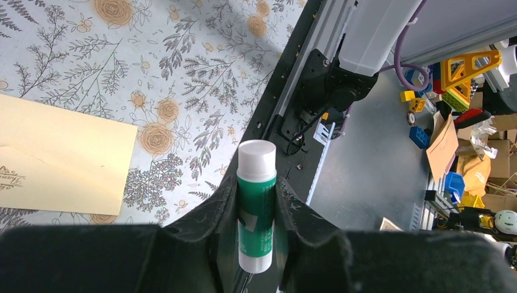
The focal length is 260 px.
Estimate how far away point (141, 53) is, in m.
0.34
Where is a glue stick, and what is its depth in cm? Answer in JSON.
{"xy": [257, 151], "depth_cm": 11.9}
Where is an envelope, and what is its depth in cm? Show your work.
Pixel: (67, 148)
Edge pixels: (47, 209), (69, 111)
Span in pixels = √((69 − 47)² + (209 − 111)²) = 100 px
Actual span ≈ 10.8 cm
Distance from the camera = focal length × actual span / span in pixels = 260 × 10.8 / 100 = 28.1 cm
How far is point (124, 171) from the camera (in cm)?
31.4
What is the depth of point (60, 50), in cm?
29.3
